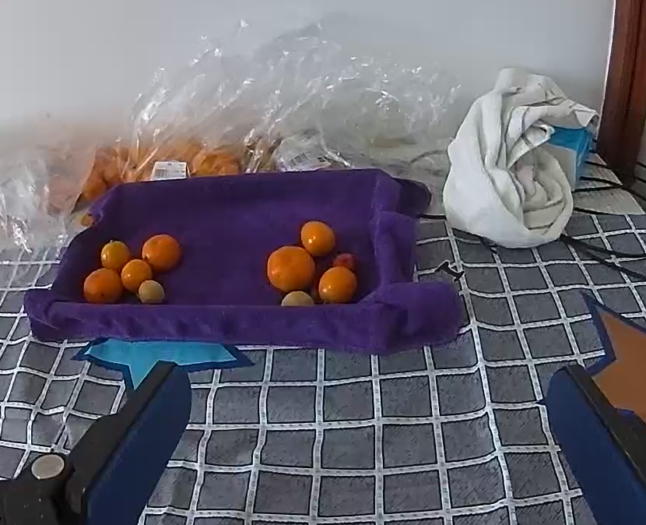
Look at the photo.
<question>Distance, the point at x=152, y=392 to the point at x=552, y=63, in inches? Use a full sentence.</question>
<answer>From the point at x=152, y=392 to the point at x=552, y=63 it is 26.8 in.</answer>
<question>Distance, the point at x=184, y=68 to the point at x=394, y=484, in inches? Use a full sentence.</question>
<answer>From the point at x=184, y=68 to the point at x=394, y=484 it is 21.0 in.</answer>
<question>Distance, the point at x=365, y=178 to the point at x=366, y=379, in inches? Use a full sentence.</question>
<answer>From the point at x=365, y=178 to the point at x=366, y=379 it is 9.5 in.</answer>
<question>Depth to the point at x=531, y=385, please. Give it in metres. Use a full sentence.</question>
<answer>The z-distance from the camera to the point at x=531, y=385 is 0.330 m.</answer>
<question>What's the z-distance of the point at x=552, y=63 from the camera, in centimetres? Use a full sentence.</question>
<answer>The camera is separated from the point at x=552, y=63 by 58.5 cm.</answer>
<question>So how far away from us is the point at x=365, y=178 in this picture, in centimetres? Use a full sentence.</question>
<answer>The z-distance from the camera to the point at x=365, y=178 is 51.9 cm.</answer>
